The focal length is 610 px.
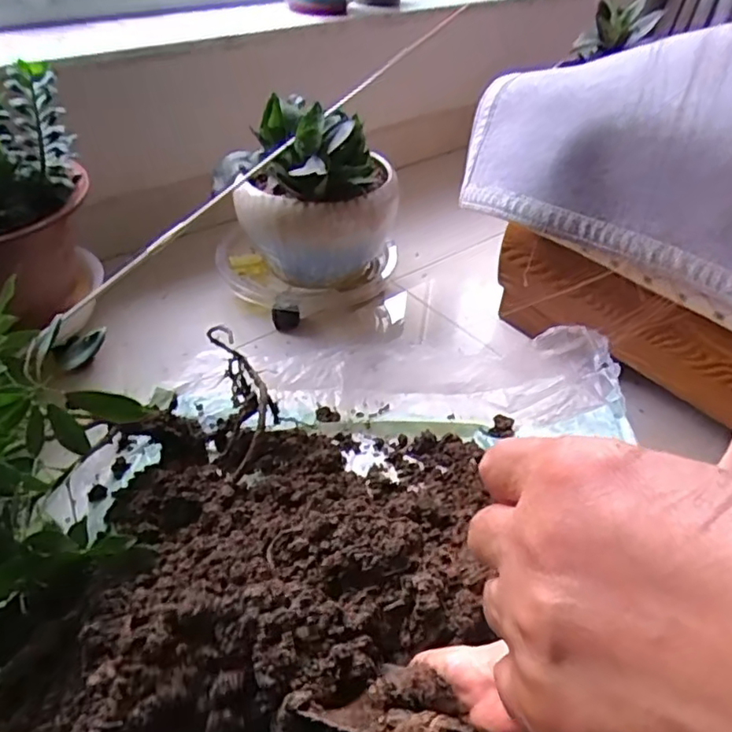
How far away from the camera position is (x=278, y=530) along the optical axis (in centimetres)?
57.5

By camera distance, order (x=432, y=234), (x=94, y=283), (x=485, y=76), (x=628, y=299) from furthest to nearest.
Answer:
(x=485, y=76)
(x=432, y=234)
(x=94, y=283)
(x=628, y=299)

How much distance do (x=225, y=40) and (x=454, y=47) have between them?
1.808 feet

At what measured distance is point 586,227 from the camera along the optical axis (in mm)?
704

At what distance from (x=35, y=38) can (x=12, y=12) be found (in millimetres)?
70

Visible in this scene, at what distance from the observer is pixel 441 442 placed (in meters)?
0.79

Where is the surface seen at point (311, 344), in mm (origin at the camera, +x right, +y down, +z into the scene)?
(-84, -33, 928)

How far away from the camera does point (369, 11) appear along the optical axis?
1136mm

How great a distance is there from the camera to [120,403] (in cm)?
52.5

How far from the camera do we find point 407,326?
6.029 feet

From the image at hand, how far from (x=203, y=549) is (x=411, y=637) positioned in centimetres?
21.4

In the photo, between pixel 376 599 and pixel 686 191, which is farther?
pixel 686 191

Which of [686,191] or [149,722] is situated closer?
[149,722]

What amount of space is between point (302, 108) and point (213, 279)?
295 mm

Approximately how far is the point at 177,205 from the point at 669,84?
0.84 m

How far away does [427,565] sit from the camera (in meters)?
0.55

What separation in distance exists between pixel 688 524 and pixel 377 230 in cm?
80.1

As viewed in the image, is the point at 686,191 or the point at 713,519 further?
the point at 686,191

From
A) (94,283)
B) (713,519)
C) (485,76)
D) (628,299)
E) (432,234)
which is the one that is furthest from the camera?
(485,76)

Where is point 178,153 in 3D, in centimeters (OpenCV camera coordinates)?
(-39.9, -45.3, 129.0)

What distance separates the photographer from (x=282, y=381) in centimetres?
85.7

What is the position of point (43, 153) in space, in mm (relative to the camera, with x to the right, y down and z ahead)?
(-383, -253, 721)

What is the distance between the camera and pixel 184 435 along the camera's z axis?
73.1cm
